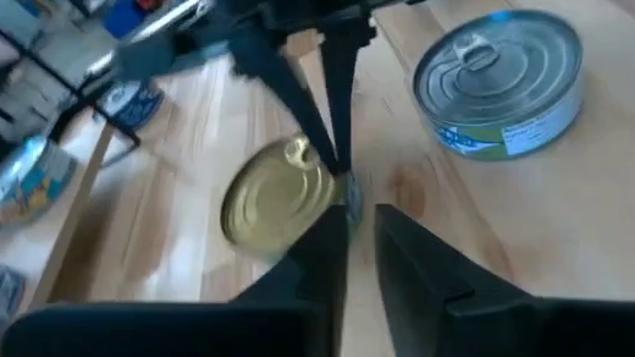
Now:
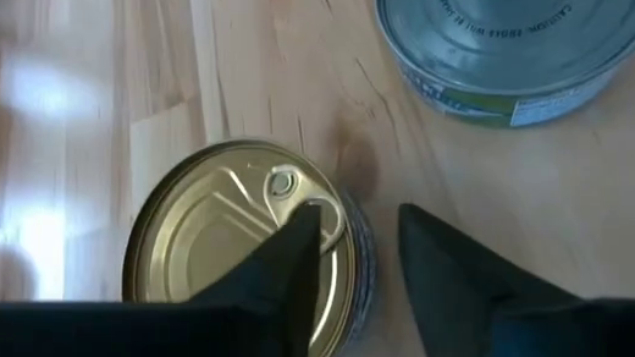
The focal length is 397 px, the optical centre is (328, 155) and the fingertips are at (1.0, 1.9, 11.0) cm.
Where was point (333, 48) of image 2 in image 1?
[393, 132]
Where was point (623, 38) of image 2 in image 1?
[560, 85]
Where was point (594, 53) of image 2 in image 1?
[543, 95]
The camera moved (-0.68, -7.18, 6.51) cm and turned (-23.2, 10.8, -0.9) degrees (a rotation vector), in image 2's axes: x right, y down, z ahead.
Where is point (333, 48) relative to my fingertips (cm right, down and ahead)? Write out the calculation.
Same point in image 1: (393, 132)
Lens distortion: small
With the camera's turn undone = (393, 132) rotated by (23.2, -10.8, 0.9) degrees = (321, -41)
Shift in y = -41 - 48 = -89 px
Pixels from centre = -41 - 155 = -196 px
Depth = (focal length × move down - pixels from centre × move ahead) / shift = (397 × (-7.18) - (-196) × 6.51) / (-89) = (-2850.46 - (-1275.96)) / (-89) = -1574.5 / (-89) = 17.7 cm
Right of the camera = (x - centre x) × depth / focal length = (333 - 328) × 17.7 / 397 = 0.2 cm
Down from the camera = (y - centre y) × depth / focal length = (48 - 155) × 17.7 / 397 = -4.8 cm
Offset = (right, down, depth) - fingertips = (0.2, -4.8, 17.7) - (1.0, 1.9, 11.0) = (-0.8, -6.7, 6.7) cm
If I closed now, would that point be between the fingertips? no
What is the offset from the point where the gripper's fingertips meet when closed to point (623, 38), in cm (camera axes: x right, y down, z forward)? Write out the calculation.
Same point in image 1: (560, 85)
Lens distortion: small
With the camera's turn undone = (560, 85) rotated by (23.2, -10.8, 0.9) degrees = (498, -85)
Shift in x = 498 - 623 = -125 px
Pixels from centre = 498 - 328 = 170 px
Depth = (focal length × move right - pixels from centre × move ahead) / shift = (397 × (-0.68) - 170 × 6.51) / (-125) = (-269.96 - 1106.7) / (-125) = -1376.66 / (-125) = 11.0 cm
Right of the camera = (x - centre x) × depth / focal length = (623 - 328) × 11.0 / 397 = 8.2 cm
Down from the camera = (y - centre y) × depth / focal length = (38 - 155) × 11.0 / 397 = -3.2 cm
Offset = (right, down, depth) - fingertips = (8.2, -3.2, 11.0) - (1.0, 1.9, 11.0) = (7.2, -5.1, 0.0) cm
If I closed now, would that point be between the fingertips? no
